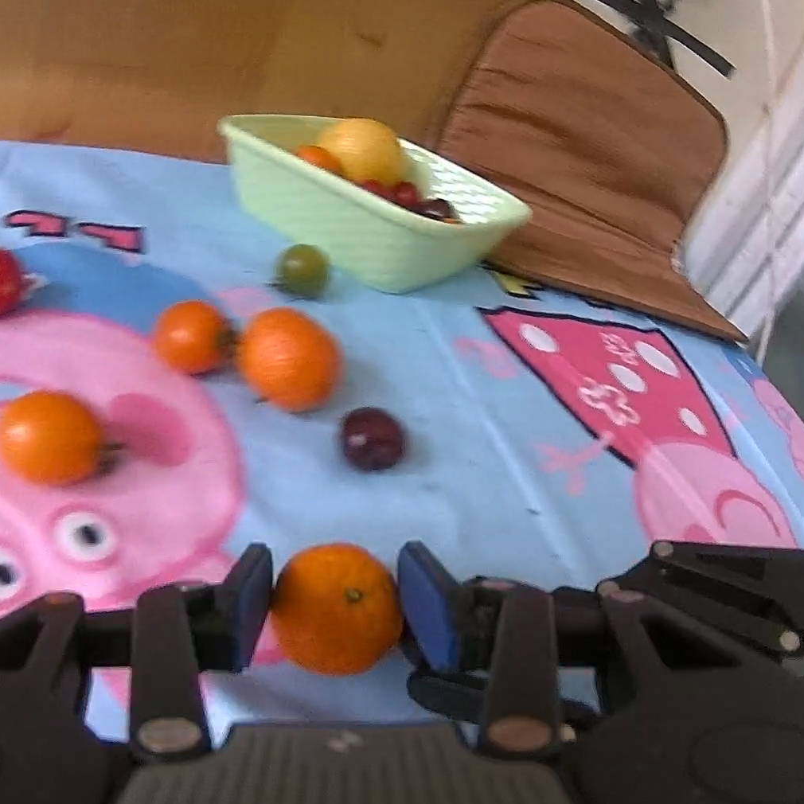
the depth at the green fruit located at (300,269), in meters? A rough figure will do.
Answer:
0.28 meters
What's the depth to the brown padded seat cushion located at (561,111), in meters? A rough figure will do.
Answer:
0.47 meters
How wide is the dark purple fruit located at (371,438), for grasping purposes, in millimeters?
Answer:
24 millimeters
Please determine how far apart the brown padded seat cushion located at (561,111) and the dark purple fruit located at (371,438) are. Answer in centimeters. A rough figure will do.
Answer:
44 centimeters
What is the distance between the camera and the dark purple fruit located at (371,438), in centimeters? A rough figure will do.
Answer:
22 centimeters
